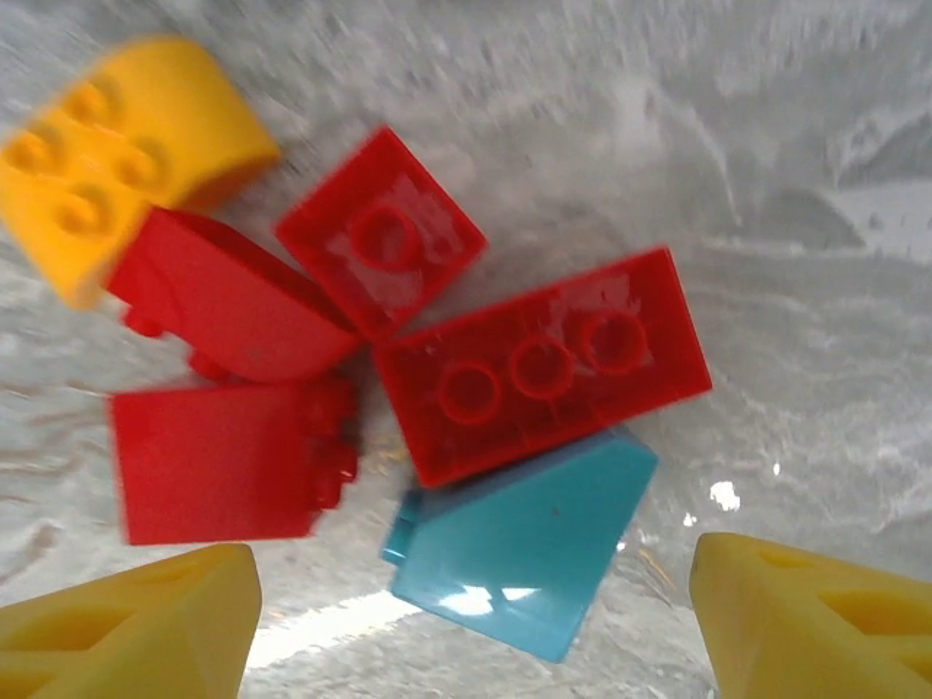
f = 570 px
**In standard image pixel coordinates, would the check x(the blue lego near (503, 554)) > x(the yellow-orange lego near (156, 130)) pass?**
yes

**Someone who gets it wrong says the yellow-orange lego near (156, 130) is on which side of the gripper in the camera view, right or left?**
right

